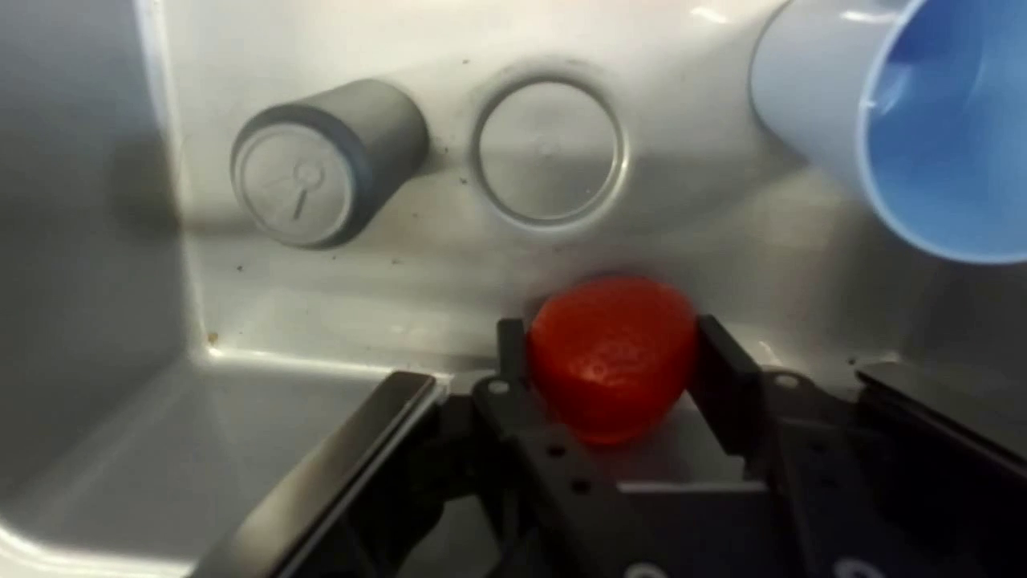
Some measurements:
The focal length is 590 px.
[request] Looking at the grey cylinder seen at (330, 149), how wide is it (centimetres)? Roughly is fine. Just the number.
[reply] 3
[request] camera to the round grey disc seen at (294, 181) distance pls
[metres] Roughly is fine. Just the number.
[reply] 0.11
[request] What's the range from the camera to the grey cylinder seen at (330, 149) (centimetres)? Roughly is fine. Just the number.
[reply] 11
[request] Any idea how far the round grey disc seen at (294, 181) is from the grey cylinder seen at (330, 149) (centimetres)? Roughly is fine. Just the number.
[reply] 1
